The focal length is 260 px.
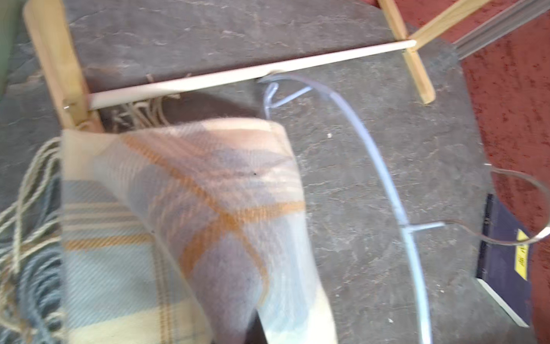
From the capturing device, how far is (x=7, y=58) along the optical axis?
7.59 inches

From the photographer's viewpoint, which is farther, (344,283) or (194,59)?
(344,283)

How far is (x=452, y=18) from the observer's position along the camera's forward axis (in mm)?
498

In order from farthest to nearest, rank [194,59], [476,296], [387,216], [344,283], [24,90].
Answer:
[476,296] > [387,216] > [344,283] > [194,59] > [24,90]

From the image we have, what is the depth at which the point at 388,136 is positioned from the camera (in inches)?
18.52

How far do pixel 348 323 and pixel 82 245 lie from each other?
11.92 inches

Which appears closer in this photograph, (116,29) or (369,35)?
(116,29)

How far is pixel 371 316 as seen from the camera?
1.149ft

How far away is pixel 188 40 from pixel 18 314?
299 millimetres

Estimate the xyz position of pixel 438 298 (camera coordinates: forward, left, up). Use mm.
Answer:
(433, -244, -181)

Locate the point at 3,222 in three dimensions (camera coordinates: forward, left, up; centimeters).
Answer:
(17.3, 21.3, -3.7)

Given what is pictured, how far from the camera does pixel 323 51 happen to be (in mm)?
436

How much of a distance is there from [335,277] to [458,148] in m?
0.419

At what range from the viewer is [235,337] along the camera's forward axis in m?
0.076

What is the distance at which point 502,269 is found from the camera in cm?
53.4

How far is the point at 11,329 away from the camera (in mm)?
162

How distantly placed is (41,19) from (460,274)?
1.977 feet

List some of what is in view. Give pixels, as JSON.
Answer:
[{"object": "scarf", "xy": [191, 226]}, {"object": "pale-blue hanger", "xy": [391, 193]}]
